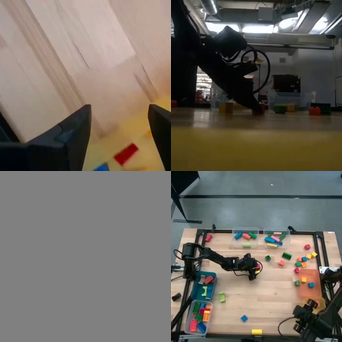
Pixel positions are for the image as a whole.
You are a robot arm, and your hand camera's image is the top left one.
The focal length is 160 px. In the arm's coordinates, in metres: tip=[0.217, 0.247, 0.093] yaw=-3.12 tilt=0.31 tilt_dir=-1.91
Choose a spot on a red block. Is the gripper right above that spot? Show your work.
Red block: at (126, 153)
Going straight down, the gripper lands at: (107, 94)
Gap right in the picture ≈ 0.022 m
Gap up in the picture ≈ -0.073 m
Picture right, in the arm's axes = (cos(yaw), sin(yaw)) = (cos(-3.12), sin(-3.12)) = (-1.000, -0.022)
Picture up, in the arm's axes = (-sin(yaw), cos(yaw)) = (0.022, -1.000)
Move = gap right × picture right + gap up × picture up = 0.022 × (-1.000, -0.022) + (-0.073) × (0.022, -1.000) = (-0.024, 0.073) m
Target = tip + move = (0.217, 0.247) + (-0.024, 0.073) = (0.193, 0.320) m
Distance to move = √((-0.024)² + 0.073²) = 0.077 m
Lined up (within 0.02 m)? 0.077 ≥ 0.02, so no
